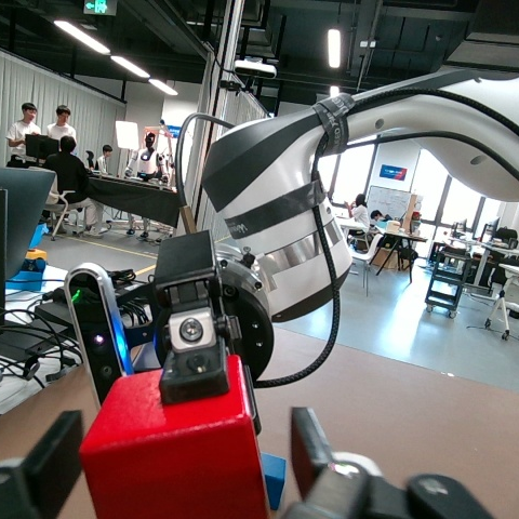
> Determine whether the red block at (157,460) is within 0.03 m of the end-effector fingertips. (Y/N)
Y
